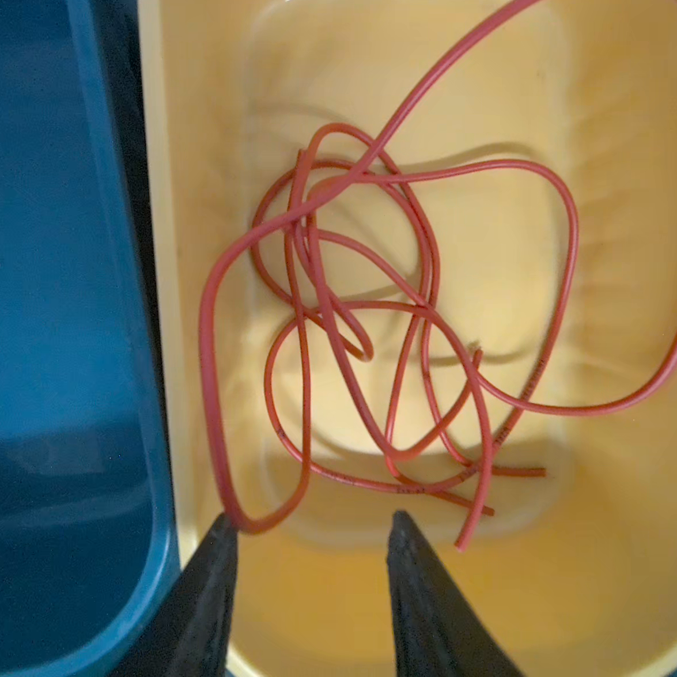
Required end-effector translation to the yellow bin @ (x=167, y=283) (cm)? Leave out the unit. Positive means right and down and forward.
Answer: [-3.7, -5.1, +3.1]
